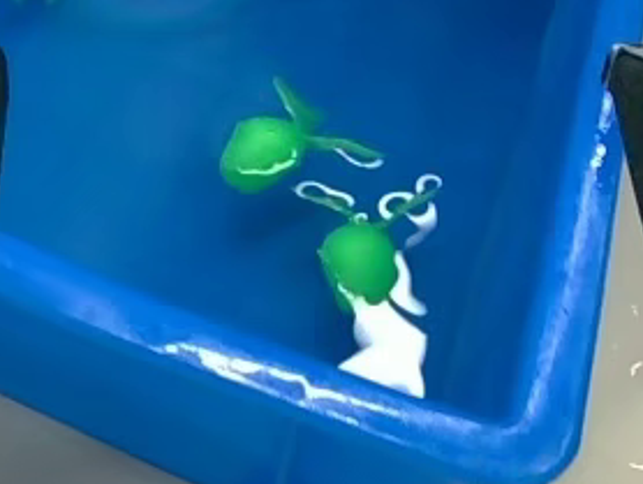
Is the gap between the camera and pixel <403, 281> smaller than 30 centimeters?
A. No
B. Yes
B. Yes
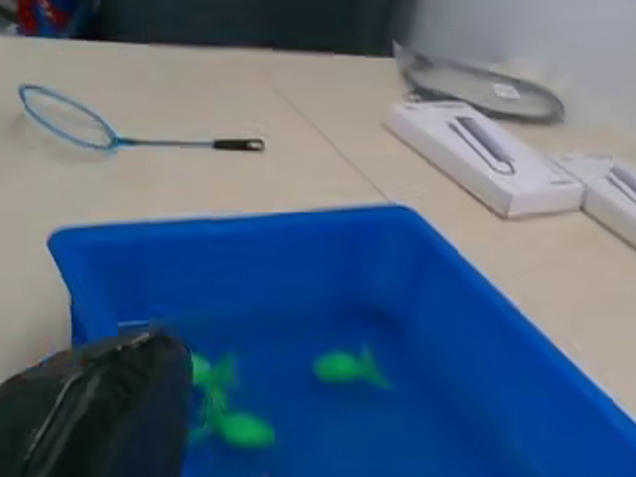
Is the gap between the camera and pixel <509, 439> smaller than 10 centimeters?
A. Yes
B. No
B. No
